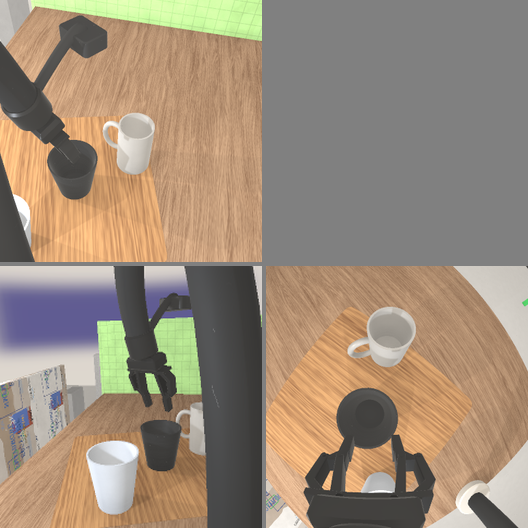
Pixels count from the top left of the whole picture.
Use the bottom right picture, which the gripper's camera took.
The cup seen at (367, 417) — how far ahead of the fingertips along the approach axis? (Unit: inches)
5.1 in
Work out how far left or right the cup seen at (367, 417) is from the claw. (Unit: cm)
1.6 cm to the left
